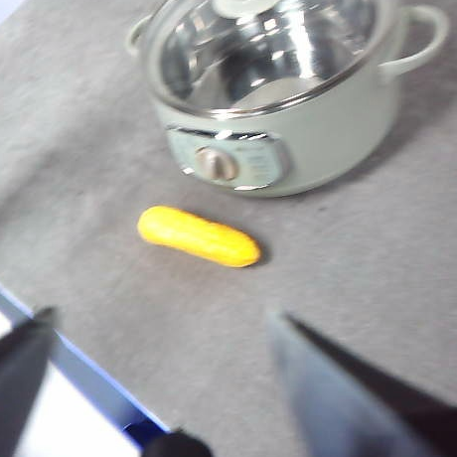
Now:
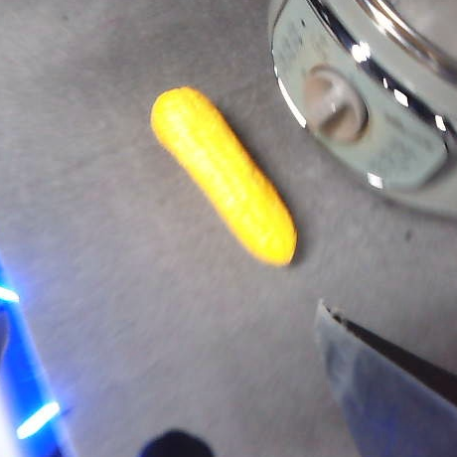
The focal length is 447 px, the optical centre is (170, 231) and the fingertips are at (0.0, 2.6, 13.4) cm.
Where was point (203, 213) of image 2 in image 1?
[200, 266]
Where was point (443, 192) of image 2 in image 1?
[302, 169]
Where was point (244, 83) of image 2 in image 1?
[186, 193]
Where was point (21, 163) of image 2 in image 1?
[82, 303]
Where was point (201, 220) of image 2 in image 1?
[201, 270]
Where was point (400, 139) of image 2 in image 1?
[250, 156]
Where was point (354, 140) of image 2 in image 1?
[237, 172]
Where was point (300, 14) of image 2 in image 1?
[184, 140]
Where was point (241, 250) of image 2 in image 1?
[233, 271]
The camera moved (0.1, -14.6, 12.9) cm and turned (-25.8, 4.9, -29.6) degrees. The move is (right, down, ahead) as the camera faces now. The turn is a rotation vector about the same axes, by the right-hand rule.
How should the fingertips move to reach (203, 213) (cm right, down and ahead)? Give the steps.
In image 1: (200, 266)
Lens distortion: small
With the camera's turn undone = (200, 266) rotated by (25.8, -4.9, 29.6) degrees = (195, 67)
Disparity in y = 67 − 213 = -146 px
Pixels from centre = 67 − 231 = -164 px
Depth = (focal length × move down − pixels from centre × move ahead) / disparity = (447 × (-14.6) − (-164) × 12.9) / (-146) = (-6526.2 − (-2115.6)) / (-146) = -4410.6 / (-146) = 30.2 cm
Right of the camera = (x − centre x) × depth / focal length = (203 − 170) × 30.2 / 447 = 2.2 cm
Down from the camera = (y − centre y) × depth / focal length = (213 − 231) × 30.2 / 447 = -1.2 cm
Offset = (right, down, depth) − fingertips = (2.2, -1.2, 30.2) − (0.0, 2.6, 13.4) = (2.2, -3.8, 16.8) cm
Would closing now pinch that exact spot? no
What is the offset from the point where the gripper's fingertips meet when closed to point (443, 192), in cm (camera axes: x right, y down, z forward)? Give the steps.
In image 1: (302, 169)
Lens distortion: small
With the camera's turn undone = (302, 169) rotated by (25.8, -4.9, 29.6) degrees = (348, 28)
Disparity in y = 28 − 192 = -164 px
Pixels from centre = 28 − 231 = -203 px
Depth = (focal length × move down − pixels from centre × move ahead) / disparity = (447 × (-14.6) − (-203) × 12.9) / (-164) = (-6526.2 − (-2618.7)) / (-164) = -3907.5 / (-164) = 23.8 cm
Right of the camera = (x − centre x) × depth / focal length = (443 − 170) × 23.8 / 447 = 14.5 cm
Down from the camera = (y − centre y) × depth / focal length = (192 − 231) × 23.8 / 447 = -2.1 cm
Offset = (right, down, depth) − fingertips = (14.5, -2.1, 23.8) − (0.0, 2.6, 13.4) = (14.5, -4.7, 10.4) cm
Would closing now pinch that exact spot? no
